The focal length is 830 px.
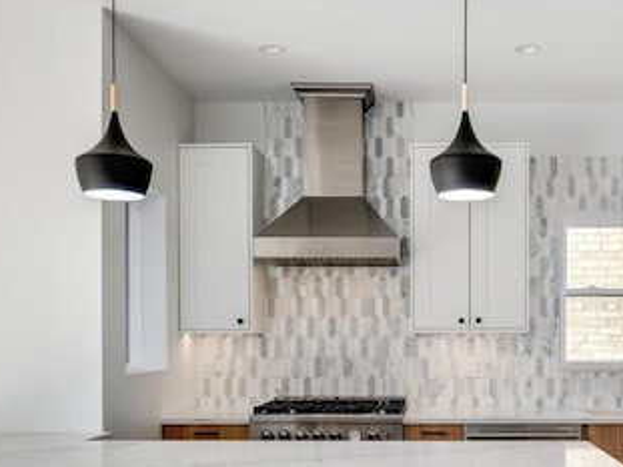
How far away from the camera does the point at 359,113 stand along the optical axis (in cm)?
500

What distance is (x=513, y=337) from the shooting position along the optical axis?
499cm

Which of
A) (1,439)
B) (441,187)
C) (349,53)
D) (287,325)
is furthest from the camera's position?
(287,325)

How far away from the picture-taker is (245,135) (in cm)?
534

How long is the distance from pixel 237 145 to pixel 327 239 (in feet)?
2.53

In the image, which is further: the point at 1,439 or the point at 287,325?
the point at 287,325

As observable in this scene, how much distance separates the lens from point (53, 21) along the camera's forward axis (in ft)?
12.9

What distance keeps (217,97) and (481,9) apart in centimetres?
205

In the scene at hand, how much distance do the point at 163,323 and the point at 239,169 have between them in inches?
38.8

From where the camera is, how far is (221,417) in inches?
182

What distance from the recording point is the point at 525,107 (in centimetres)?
517

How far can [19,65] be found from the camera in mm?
3959

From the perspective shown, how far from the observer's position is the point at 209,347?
521cm

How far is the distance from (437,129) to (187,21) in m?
1.80

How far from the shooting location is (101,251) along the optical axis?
379cm

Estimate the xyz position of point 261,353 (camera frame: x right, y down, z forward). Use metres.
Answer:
(-0.31, 0.75, 5.18)

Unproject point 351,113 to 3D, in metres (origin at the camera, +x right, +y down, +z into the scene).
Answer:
(0.25, -0.69, 4.99)

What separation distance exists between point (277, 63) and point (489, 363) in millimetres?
2150

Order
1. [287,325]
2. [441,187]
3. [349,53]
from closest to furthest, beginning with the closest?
[441,187]
[349,53]
[287,325]

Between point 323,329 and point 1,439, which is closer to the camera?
point 1,439

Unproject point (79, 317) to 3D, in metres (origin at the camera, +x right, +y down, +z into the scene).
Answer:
(-1.01, 0.38, 3.78)

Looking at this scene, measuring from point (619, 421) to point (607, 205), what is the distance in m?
1.39

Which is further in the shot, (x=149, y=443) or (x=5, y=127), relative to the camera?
(x=5, y=127)
